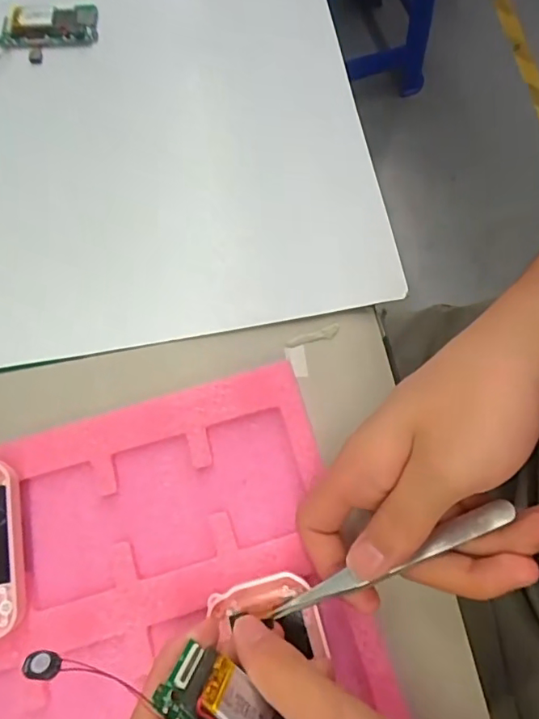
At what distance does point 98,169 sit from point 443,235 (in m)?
0.811

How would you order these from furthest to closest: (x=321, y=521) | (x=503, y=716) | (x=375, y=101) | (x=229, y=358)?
(x=375, y=101) → (x=503, y=716) → (x=229, y=358) → (x=321, y=521)

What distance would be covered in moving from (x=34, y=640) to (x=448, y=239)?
1.133 meters

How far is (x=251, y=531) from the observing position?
0.910ft

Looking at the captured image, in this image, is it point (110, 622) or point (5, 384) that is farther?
point (5, 384)

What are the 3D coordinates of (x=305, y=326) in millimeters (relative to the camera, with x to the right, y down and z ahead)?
(21, -20, 312)

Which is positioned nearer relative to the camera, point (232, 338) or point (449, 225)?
point (232, 338)

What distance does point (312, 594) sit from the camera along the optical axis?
0.786 feet

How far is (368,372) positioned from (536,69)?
125.8 cm

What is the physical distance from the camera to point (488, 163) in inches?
48.02

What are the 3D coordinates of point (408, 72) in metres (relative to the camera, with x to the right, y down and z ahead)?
(0.322, -0.668, 1.183)

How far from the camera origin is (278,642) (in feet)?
0.743

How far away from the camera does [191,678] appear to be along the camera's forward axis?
0.208 meters

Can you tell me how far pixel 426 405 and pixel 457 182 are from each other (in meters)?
1.154

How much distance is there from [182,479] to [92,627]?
0.271 feet

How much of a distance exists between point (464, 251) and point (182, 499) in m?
1.064

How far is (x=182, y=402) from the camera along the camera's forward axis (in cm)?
28.7

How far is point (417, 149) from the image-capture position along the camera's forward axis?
119.9 centimetres

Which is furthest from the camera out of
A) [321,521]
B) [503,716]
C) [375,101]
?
[375,101]

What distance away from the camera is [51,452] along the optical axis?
281 millimetres

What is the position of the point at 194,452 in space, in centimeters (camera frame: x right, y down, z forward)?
(-4.1, 5.1, 28.3)

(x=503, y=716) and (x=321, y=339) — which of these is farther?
(x=503, y=716)

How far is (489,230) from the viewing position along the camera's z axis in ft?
3.886
